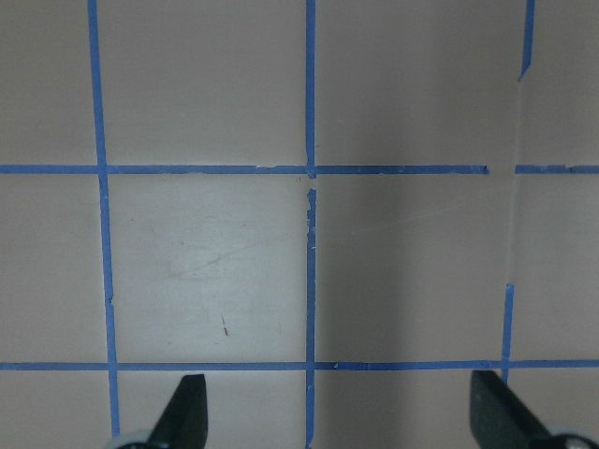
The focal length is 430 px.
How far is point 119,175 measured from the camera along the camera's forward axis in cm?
49.6

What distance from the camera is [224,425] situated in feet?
1.765

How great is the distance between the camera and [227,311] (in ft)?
1.703

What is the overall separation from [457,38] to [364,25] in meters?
0.104

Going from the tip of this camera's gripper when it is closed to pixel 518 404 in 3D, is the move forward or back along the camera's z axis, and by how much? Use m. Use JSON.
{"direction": "back", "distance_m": 0.039}

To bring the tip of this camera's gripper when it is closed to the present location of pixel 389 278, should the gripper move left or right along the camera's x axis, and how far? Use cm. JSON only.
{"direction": "right", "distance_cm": 9.2}

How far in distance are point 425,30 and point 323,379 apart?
1.384 ft

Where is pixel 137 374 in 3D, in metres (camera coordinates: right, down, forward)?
(-0.201, 0.181, 0.528)

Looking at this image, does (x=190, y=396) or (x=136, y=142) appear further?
(x=136, y=142)

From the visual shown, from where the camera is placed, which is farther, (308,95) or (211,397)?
(211,397)

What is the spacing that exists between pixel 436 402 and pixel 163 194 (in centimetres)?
41.6

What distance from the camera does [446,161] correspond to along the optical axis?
1.634ft

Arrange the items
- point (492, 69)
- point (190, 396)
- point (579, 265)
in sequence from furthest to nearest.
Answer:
point (579, 265), point (492, 69), point (190, 396)

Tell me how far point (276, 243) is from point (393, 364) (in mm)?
206

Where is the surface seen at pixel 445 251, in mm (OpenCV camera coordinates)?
(170, 29, 512)

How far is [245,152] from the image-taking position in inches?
19.45

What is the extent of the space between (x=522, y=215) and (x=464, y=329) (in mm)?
152

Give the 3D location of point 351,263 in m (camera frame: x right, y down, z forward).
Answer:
(0.058, 0.044, 0.513)

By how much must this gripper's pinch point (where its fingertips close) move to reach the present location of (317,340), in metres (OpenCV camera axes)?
(0.007, 0.081, 0.365)

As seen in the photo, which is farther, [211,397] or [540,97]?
[211,397]

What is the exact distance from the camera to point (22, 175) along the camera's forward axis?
49.4 cm

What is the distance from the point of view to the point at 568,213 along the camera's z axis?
508 mm

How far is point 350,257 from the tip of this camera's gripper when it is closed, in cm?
35.5

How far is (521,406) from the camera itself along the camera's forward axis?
12.0cm

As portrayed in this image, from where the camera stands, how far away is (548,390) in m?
0.537

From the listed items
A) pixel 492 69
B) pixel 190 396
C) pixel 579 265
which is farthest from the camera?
pixel 579 265

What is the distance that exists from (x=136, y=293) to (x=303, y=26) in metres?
0.361
